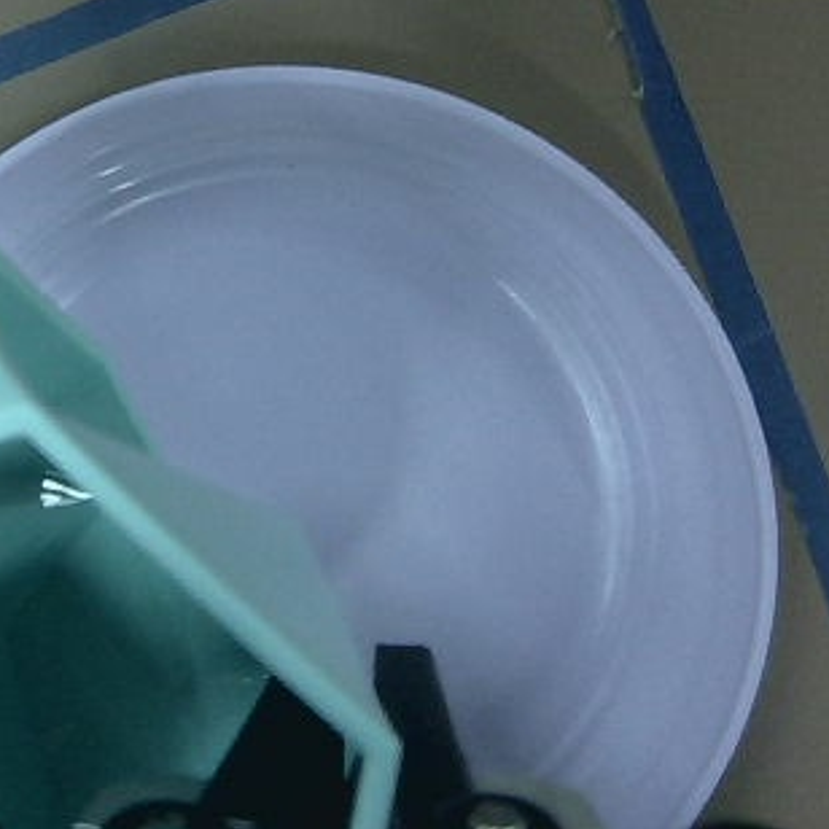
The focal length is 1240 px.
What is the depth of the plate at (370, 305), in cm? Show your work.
True size: about 17.5 cm
Edge pixels: (156, 85), (752, 696)
Size in pixels = sqrt((752 - 156)^2 + (696 - 85)^2) = 854 px
Depth = focal length * true size / size in pixels = 1240 * 17.5 / 854 = 25.4 cm
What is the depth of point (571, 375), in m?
0.271
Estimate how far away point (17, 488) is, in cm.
21.1
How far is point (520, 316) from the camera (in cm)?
27.1
